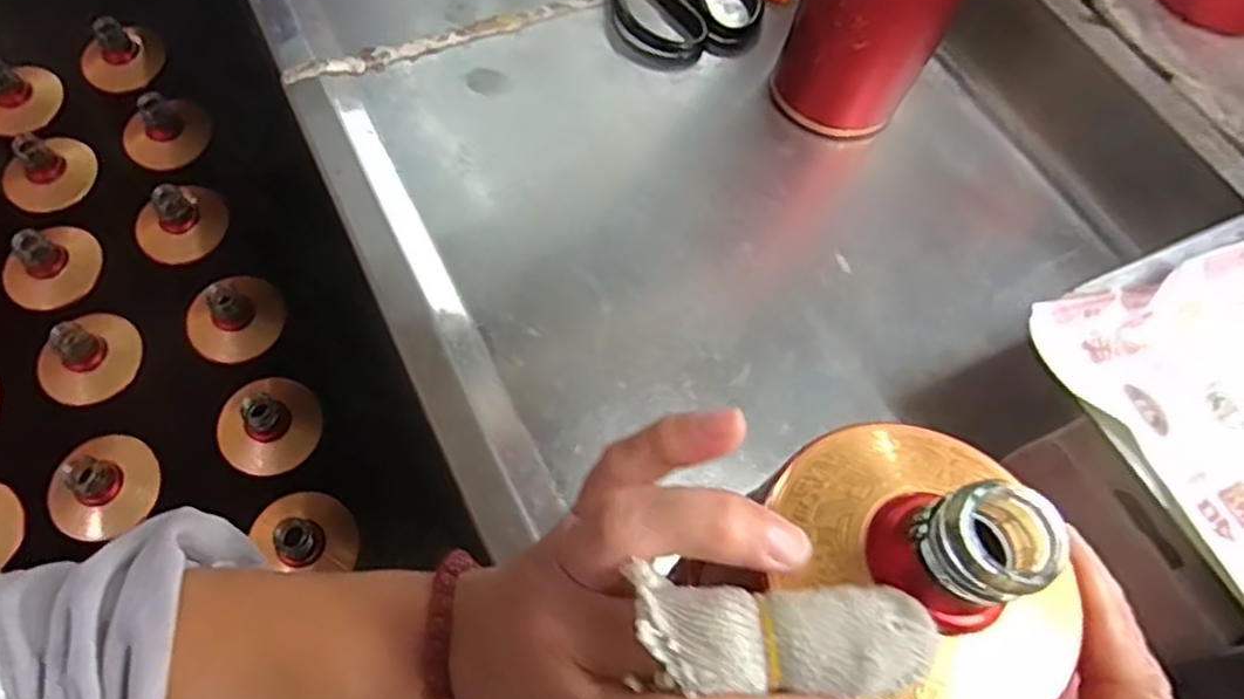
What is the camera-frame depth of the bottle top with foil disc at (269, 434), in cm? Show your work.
Opposite edges: (216, 427), (323, 427)
Actual size across the line of sight ≈ 8.1 cm
Apparent size = 323 − 216 = 107 px
Focal length ≈ 770 px
Depth = focal length × actual size / apparent size = 770 × 8.1 / 107 = 58.3 cm
